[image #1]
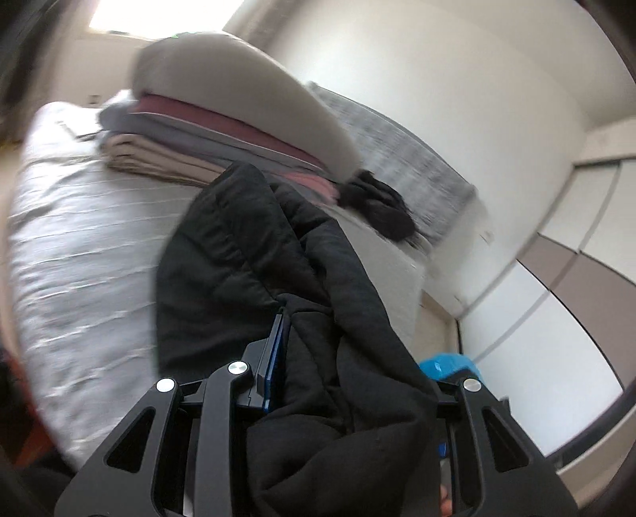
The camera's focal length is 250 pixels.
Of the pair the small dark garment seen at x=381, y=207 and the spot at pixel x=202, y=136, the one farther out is the small dark garment seen at x=381, y=207.
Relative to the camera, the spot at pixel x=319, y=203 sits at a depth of 903mm.
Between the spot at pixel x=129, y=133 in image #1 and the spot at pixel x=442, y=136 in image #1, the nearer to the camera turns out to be the spot at pixel x=129, y=133 in image #1.
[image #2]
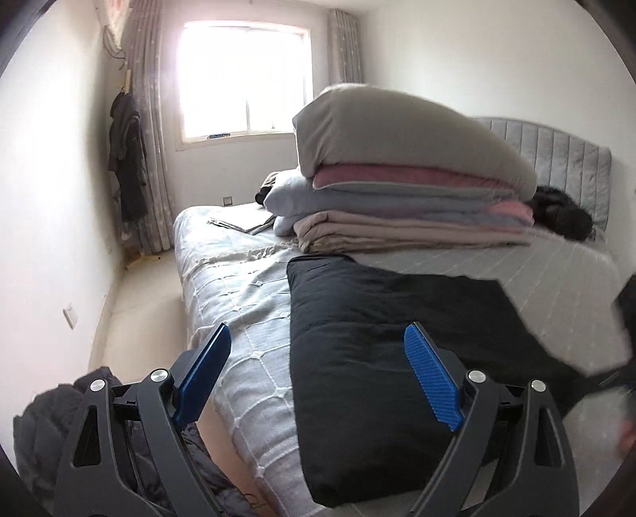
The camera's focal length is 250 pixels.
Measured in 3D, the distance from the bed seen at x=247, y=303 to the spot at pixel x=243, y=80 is 2305mm.
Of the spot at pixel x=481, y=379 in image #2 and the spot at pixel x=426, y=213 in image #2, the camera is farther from the spot at pixel x=426, y=213 in image #2.
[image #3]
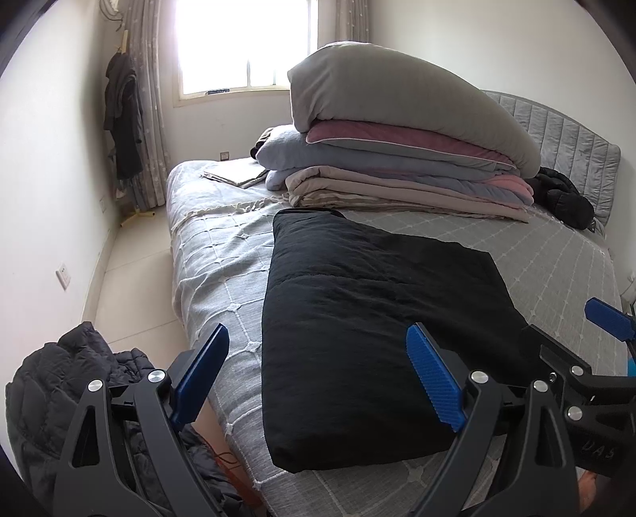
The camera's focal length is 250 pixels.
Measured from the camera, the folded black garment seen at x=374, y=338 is 169mm away.
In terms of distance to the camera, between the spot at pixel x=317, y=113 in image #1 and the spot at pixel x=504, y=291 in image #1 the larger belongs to the spot at pixel x=504, y=291 in image #1.
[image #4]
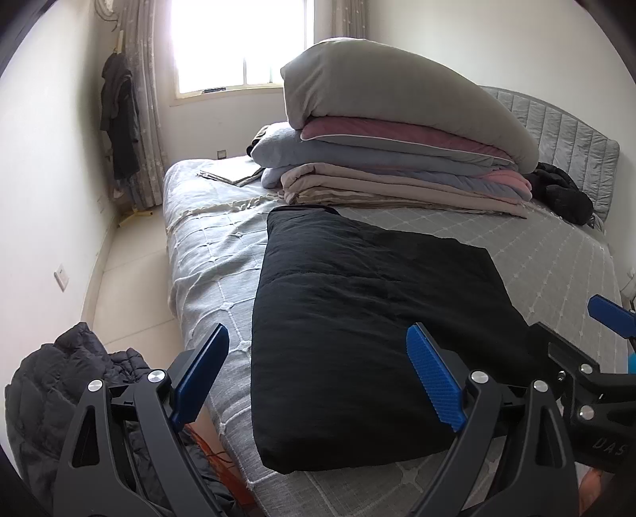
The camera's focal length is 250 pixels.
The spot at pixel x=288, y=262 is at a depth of 250mm.
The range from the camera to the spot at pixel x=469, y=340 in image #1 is 1489mm.
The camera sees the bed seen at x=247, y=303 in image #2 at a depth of 424mm.
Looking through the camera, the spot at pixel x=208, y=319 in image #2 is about 396mm away.
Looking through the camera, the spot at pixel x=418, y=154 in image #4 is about 582mm away.
